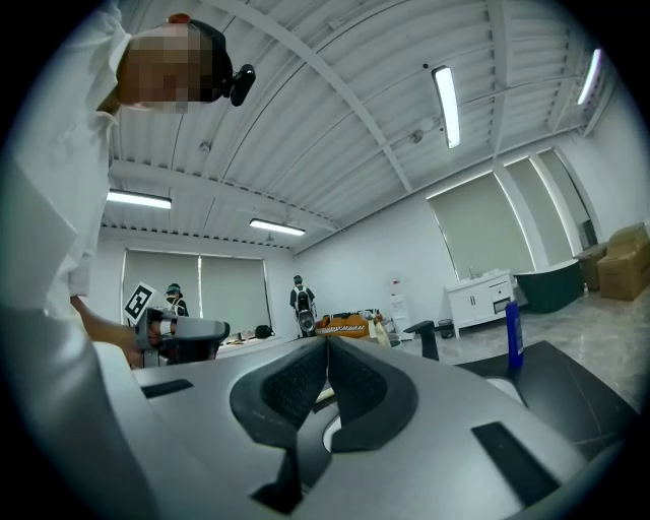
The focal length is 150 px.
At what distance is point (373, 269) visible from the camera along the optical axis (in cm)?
339.5

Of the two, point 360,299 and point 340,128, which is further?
point 360,299

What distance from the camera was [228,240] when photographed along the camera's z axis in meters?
3.61

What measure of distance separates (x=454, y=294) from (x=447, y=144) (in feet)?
7.14

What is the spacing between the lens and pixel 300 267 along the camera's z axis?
493.6 cm

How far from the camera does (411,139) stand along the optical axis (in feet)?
4.59

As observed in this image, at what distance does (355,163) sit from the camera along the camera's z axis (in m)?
2.10

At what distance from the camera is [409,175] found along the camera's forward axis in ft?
8.30

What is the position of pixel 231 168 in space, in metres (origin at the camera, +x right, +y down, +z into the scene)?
(-1.316, -1.255, 1.683)

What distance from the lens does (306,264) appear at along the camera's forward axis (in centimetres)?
477.6

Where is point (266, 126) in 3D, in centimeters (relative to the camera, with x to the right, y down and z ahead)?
(-68.1, -148.2, 130.0)

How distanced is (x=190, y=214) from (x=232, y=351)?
10.111 feet

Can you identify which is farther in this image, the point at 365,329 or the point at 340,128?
the point at 365,329

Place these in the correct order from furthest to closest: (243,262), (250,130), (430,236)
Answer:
1. (243,262)
2. (430,236)
3. (250,130)

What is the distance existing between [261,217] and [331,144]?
2064 millimetres

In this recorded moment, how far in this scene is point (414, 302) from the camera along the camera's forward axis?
108.08 inches

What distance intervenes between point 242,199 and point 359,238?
2653 mm

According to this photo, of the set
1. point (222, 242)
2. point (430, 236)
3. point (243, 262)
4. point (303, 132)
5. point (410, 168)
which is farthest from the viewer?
point (243, 262)

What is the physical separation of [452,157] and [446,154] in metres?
0.23

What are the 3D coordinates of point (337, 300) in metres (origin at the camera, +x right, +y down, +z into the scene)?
(0.247, 1.041, 3.949)

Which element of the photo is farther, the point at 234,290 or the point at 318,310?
the point at 318,310

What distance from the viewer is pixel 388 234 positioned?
323.4 centimetres

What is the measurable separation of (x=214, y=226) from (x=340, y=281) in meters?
3.28
